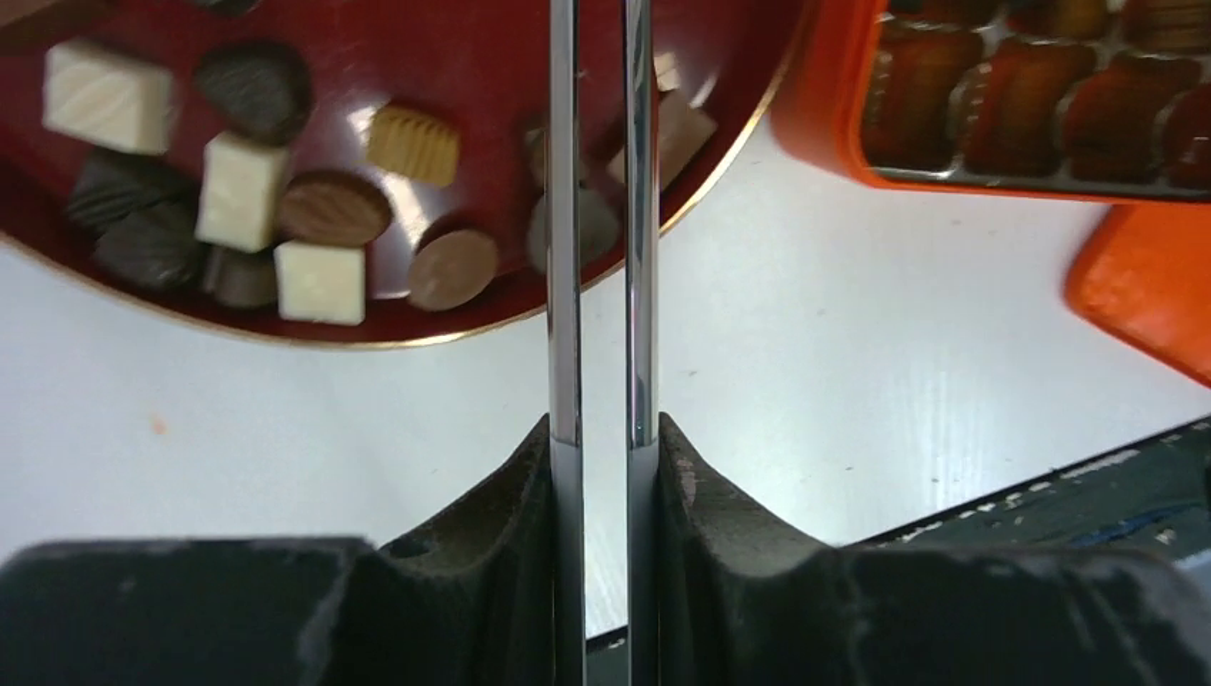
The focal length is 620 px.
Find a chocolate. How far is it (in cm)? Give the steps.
Pixel: (334, 213)
Edge pixels: (332, 244), (341, 172)
Span in pixels = √((341 − 332)² + (244 − 172)²) = 73 px
Physical span ≈ 2.5 cm
Depth = focal length × physical span ÷ span in pixels = 620 × 2.5 ÷ 73 = 21.2 cm
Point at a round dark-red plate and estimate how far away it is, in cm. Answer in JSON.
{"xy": [447, 56], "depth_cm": 20.5}
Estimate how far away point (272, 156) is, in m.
0.198
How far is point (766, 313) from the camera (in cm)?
27.5
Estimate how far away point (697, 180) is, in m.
0.216
